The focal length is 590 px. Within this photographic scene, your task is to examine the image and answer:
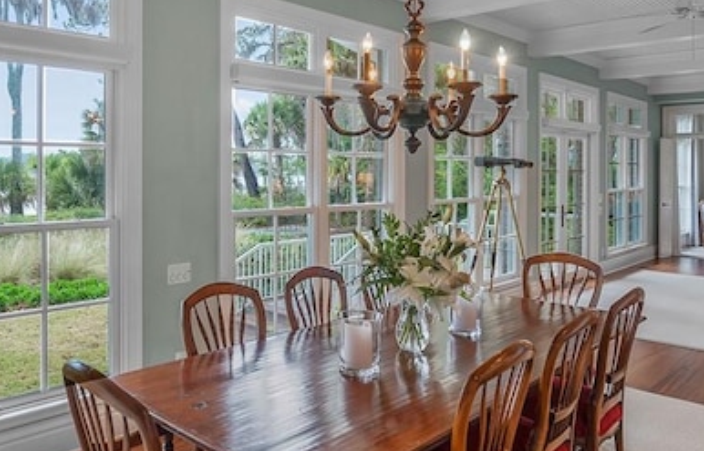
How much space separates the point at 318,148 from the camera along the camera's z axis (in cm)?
441

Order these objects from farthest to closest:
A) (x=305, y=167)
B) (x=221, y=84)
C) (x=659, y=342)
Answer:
(x=659, y=342), (x=305, y=167), (x=221, y=84)

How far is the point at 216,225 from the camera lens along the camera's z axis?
12.1 ft

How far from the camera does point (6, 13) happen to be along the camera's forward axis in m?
2.68

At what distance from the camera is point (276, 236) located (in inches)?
165

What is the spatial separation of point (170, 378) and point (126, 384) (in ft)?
0.51

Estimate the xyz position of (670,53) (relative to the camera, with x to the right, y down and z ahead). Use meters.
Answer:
(3.99, -2.21, 8.06)

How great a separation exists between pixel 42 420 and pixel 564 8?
557 cm

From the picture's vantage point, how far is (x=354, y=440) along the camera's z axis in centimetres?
169

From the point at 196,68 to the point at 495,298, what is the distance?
2.27 meters

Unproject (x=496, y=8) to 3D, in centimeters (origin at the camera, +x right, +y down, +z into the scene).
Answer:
(113, -173, 482)

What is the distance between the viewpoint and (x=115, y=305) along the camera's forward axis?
3.22 m

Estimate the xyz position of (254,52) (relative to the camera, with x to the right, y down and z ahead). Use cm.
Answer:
(-67, -118, 391)

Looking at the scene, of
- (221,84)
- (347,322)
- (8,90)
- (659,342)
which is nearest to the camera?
(347,322)

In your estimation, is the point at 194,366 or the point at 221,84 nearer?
the point at 194,366

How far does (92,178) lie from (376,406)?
2095 millimetres

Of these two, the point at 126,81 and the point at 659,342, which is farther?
the point at 659,342

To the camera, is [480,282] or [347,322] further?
[480,282]

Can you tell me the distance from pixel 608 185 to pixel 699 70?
190 cm

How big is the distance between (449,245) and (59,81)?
219 centimetres

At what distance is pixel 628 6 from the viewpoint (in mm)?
5899

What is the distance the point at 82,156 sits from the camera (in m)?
3.08

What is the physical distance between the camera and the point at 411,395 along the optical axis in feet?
6.70
